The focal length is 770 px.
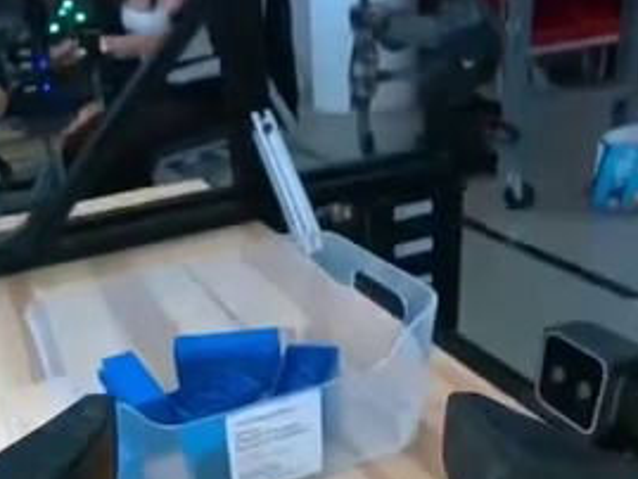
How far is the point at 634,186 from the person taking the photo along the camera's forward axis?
3.322 meters

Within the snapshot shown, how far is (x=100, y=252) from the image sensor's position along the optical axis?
0.713 m

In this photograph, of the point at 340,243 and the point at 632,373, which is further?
the point at 340,243

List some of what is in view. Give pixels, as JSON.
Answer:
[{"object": "clear bin", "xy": [385, 368]}]

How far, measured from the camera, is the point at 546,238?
10.237 ft

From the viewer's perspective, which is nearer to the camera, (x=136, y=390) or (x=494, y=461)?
(x=494, y=461)

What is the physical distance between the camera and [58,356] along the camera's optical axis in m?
0.523

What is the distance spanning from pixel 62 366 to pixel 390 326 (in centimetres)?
22.7

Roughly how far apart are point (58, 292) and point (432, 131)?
0.461 m

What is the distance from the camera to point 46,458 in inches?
3.07

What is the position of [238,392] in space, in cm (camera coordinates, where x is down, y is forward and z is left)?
(8.7, 43.1, 4.7)

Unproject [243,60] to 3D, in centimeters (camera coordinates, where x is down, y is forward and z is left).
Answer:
(-16.7, 73.0, 7.4)

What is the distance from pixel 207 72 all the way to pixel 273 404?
1.450 feet

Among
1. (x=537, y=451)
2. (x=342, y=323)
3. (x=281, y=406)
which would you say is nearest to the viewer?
(x=537, y=451)

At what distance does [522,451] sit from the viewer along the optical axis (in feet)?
0.286

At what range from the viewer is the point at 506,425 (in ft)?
0.313

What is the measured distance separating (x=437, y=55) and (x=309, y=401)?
586 millimetres

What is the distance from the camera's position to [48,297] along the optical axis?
620mm
